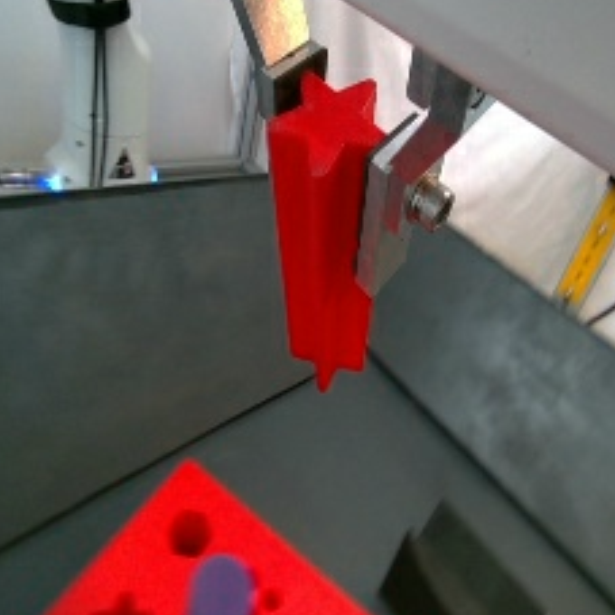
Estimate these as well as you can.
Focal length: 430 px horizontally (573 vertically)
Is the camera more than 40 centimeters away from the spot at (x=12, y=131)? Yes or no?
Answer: yes
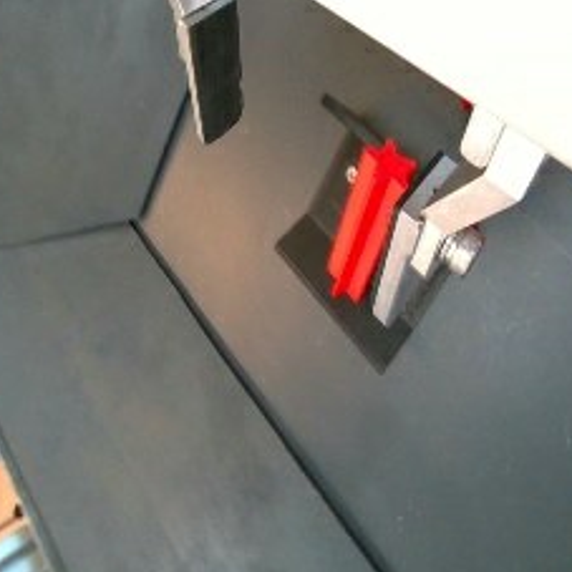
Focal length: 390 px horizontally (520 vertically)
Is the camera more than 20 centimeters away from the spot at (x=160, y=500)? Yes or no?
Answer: yes
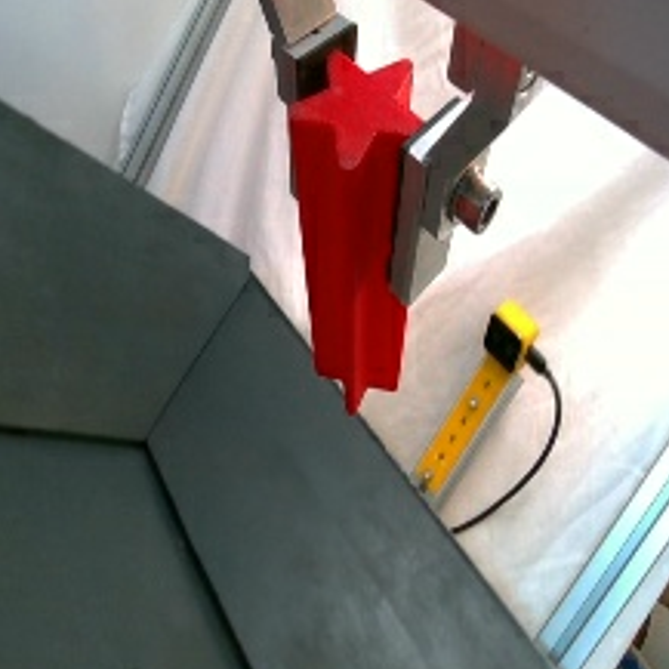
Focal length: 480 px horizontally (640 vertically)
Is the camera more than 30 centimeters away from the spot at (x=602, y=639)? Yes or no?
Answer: yes
